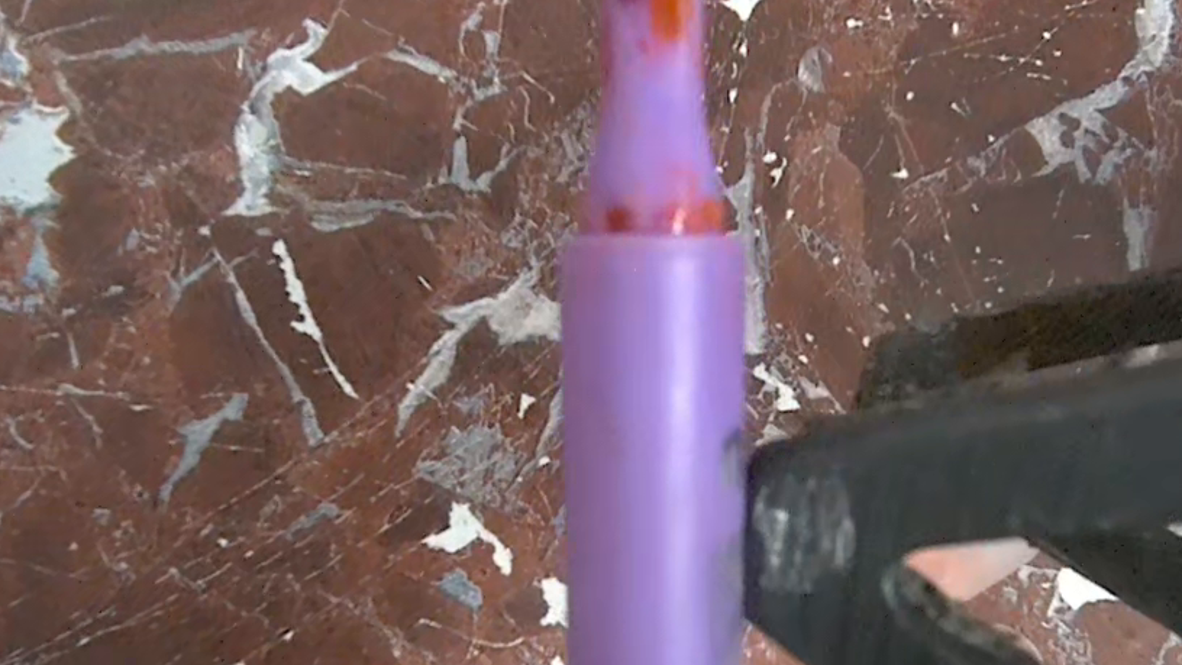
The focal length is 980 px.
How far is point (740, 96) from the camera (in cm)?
22.9
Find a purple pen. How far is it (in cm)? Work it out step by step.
Position in the image: (655, 264)
Edge pixels: (571, 588), (740, 588)
Size in the image = 740 - 571 = 169 px
Physical size ≈ 1.3 cm
Depth = focal length × physical size / size in the image = 980 × 1.3 / 169 = 7.5 cm
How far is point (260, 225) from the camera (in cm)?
18.7
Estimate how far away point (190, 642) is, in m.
0.17
